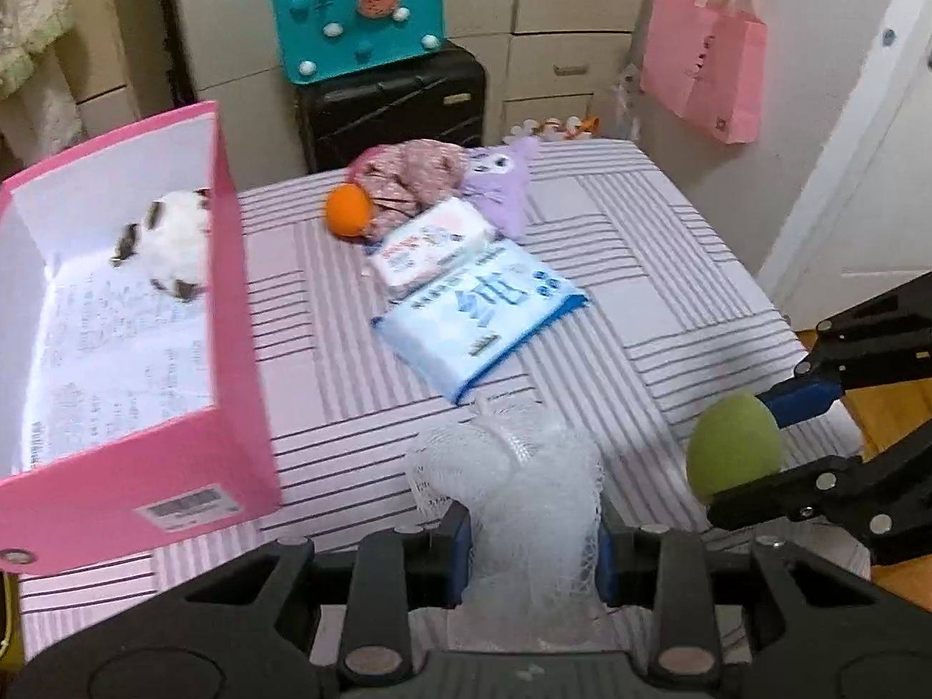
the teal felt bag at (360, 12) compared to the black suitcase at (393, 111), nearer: teal felt bag
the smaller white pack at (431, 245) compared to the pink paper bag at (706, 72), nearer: smaller white pack
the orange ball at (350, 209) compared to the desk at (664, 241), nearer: orange ball
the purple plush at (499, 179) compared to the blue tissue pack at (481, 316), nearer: blue tissue pack
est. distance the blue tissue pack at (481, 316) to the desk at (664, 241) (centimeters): 19.1
